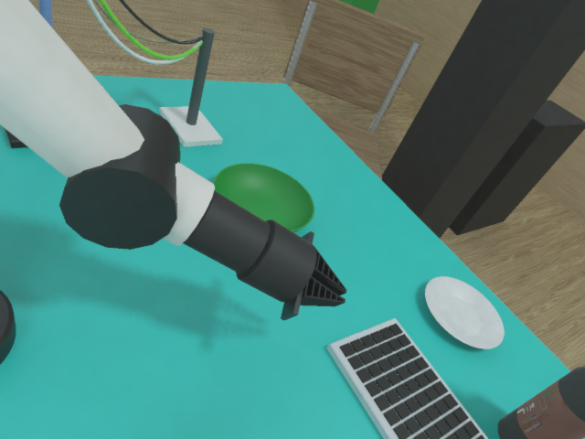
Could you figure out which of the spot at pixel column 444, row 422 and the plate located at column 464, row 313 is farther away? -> plate located at column 464, row 313
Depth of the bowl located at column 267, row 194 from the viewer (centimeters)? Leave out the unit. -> 76.4
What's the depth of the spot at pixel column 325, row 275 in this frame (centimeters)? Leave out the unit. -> 46.0
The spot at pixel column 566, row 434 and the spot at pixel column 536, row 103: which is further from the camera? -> spot at pixel column 536, row 103
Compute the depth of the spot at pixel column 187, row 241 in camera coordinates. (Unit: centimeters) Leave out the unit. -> 39.0
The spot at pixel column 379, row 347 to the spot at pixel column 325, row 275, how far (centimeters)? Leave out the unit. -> 18.1
